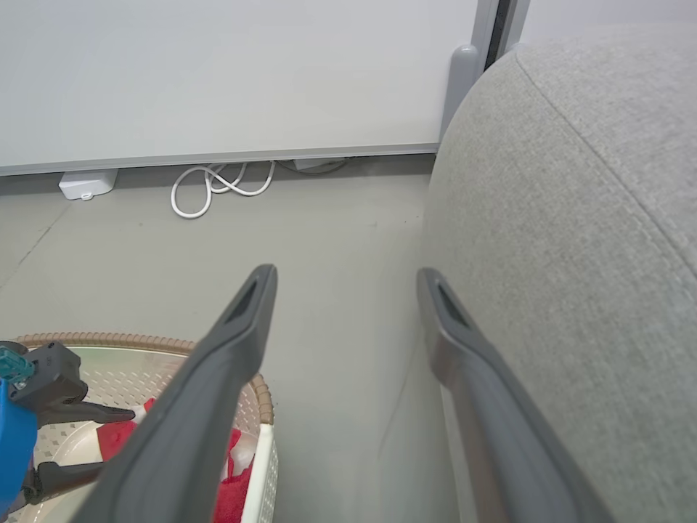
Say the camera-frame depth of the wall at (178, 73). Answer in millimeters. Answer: That's 541 mm.
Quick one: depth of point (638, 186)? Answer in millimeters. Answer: It's roughly 136 mm from the lens.
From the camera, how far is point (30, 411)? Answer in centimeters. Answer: Maybe 20.7 cm.
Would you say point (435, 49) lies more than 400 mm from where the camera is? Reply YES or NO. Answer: YES
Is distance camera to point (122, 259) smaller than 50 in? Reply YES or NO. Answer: YES
